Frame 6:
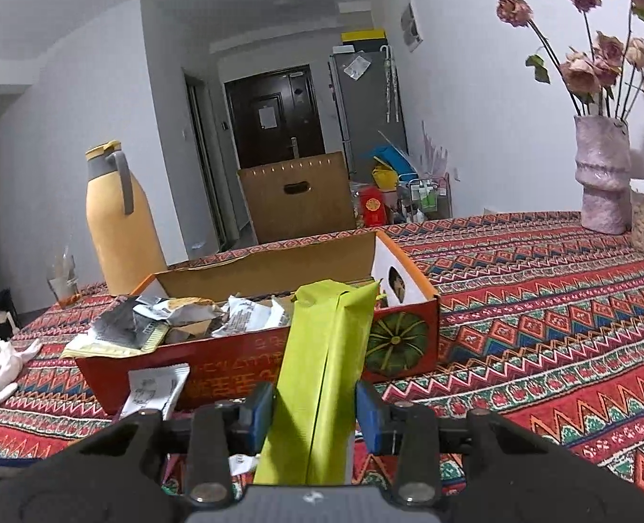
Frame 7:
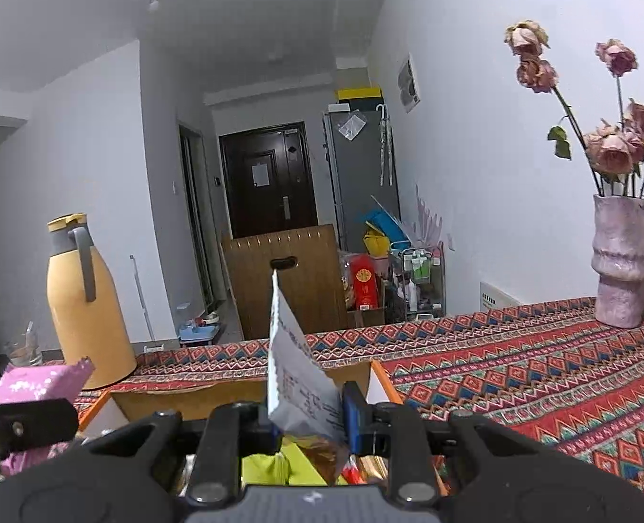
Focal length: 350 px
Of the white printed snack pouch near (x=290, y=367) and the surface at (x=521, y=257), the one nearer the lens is the white printed snack pouch near (x=290, y=367).
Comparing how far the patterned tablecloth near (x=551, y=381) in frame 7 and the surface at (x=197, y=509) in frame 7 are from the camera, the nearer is the surface at (x=197, y=509) in frame 7.
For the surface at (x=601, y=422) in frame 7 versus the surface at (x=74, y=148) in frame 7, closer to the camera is the surface at (x=601, y=422) in frame 7.
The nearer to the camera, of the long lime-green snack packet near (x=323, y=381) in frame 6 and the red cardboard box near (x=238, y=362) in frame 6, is the long lime-green snack packet.
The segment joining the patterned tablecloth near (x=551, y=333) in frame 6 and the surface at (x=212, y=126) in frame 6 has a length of 419 cm.
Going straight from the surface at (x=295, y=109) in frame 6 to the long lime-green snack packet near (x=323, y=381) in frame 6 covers 495 cm.
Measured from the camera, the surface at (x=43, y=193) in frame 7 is 246 cm away.
